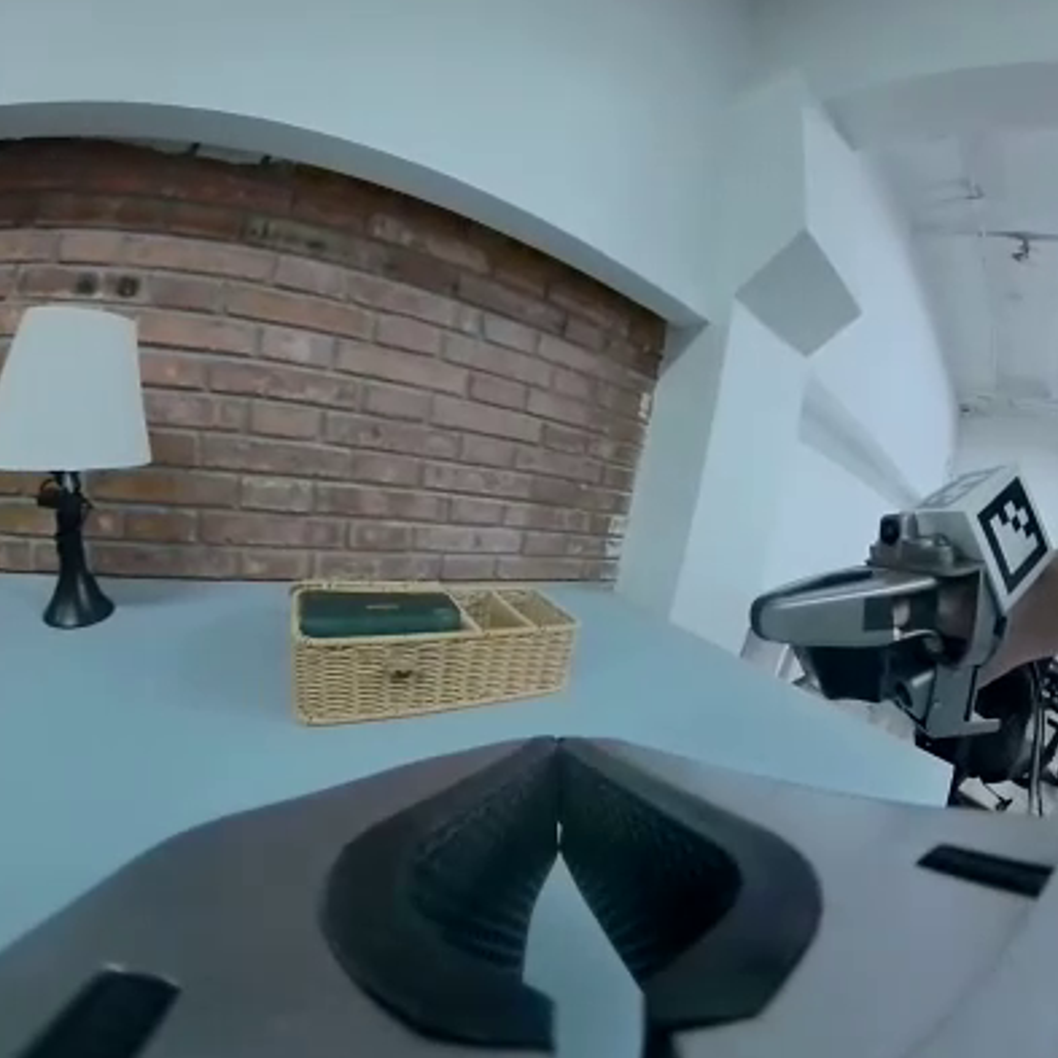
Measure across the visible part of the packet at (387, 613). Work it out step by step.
True span ≈ 16.3 cm
Edges: (297, 613), (461, 613)
Span in pixels = 461 - 297 = 164 px
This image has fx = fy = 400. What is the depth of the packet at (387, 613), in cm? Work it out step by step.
Distance from the camera = focal length × true span / span in pixels = 400 × 16.3 / 164 = 39.8 cm
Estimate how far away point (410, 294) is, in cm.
60.4
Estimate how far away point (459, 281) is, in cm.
64.3
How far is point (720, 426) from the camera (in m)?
0.851
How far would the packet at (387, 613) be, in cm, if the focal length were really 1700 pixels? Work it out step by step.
Distance from the camera = focal length × true span / span in pixels = 1700 × 16.3 / 164 = 169.0 cm
